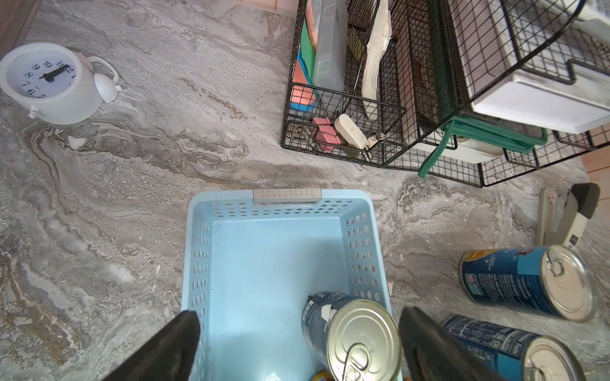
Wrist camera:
(1) Which direction and how far sideways to align the fingertips with the basket at (278,245)? Use mm.
Solution: Left by 30 mm
(2) Would you say the blue-labelled can at (526,356) is less than 400 mm from the gripper's fingertips? Yes or no?
Solution: Yes
(3) For the white alarm clock, what's the left/right correction for the gripper? Use mm.
Solution: Left by 318 mm
